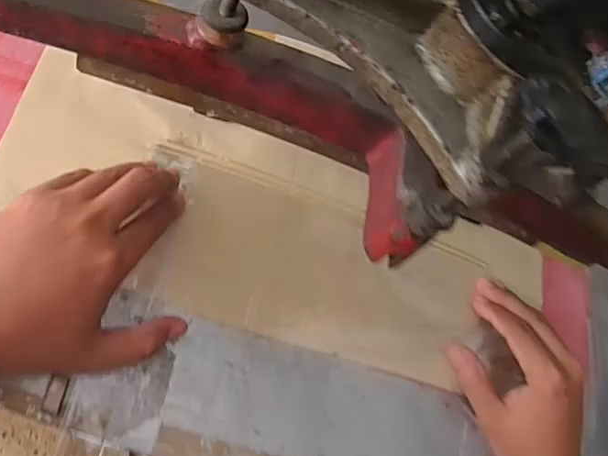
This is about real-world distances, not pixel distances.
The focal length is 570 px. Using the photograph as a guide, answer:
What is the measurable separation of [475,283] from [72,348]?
310mm

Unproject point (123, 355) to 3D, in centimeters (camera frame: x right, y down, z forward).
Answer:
(-9.7, 7.1, 29.5)

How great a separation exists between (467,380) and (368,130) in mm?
205

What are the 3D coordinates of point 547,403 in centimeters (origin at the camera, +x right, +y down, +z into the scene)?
(17.8, 11.8, 35.9)

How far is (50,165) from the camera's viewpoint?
336 millimetres

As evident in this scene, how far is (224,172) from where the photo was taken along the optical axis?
38.6 cm

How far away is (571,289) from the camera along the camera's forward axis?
1.619ft

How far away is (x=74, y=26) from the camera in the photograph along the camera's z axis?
257mm

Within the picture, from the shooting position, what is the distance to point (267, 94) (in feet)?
0.94

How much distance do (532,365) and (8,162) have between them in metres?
0.38

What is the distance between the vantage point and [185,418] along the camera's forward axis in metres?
0.32

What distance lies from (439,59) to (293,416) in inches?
8.98

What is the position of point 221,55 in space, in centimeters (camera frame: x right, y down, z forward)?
(-3.8, -8.5, 26.9)

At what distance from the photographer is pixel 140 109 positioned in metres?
0.38

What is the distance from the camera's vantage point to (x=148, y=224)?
314 millimetres

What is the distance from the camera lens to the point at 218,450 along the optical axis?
316 millimetres
